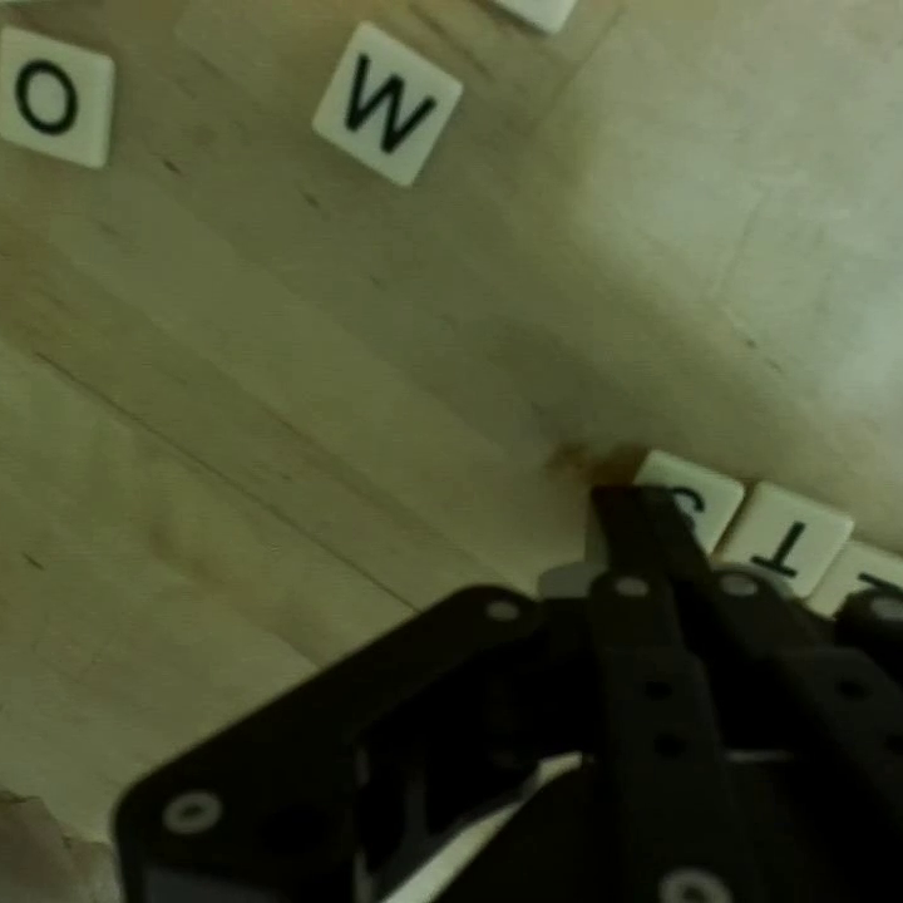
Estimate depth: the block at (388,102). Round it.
0.15 meters

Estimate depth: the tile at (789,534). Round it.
0.17 meters

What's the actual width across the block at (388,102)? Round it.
0.02 meters

